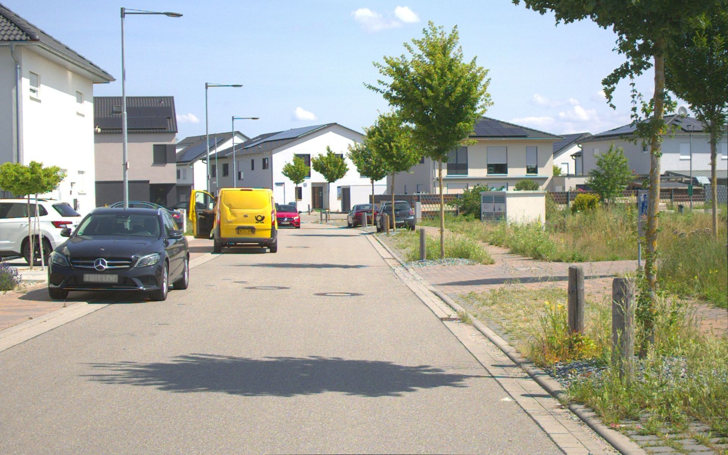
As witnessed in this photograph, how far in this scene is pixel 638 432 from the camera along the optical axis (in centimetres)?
853

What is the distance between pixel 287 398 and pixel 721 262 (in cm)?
1077

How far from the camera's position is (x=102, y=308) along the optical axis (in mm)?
18856

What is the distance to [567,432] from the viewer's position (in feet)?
28.8

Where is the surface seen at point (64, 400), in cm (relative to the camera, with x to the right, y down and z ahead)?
(-229, 136, 1001)

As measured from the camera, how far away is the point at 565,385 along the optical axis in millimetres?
10795

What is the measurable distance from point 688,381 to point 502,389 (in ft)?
6.44

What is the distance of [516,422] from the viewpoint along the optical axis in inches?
359

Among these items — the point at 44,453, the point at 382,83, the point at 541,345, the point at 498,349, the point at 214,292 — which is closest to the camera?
the point at 44,453

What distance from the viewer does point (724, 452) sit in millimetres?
7730

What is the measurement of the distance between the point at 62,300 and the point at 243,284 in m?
5.25

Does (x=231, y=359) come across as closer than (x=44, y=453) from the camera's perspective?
No

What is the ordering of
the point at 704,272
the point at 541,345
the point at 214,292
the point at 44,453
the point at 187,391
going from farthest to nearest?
the point at 214,292, the point at 704,272, the point at 541,345, the point at 187,391, the point at 44,453

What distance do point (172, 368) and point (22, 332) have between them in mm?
3675

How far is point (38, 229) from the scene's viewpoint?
1220 inches

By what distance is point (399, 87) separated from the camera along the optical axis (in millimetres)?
32158

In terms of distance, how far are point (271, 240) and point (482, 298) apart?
64.8 feet

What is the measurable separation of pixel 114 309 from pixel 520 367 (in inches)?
320

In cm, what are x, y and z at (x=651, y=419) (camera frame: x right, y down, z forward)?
(197, 133, 882)

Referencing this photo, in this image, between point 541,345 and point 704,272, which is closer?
point 541,345

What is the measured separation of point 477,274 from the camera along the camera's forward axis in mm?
27290

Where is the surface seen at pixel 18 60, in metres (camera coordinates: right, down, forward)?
(-9.47, -4.45, 35.81)

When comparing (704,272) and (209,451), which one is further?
(704,272)
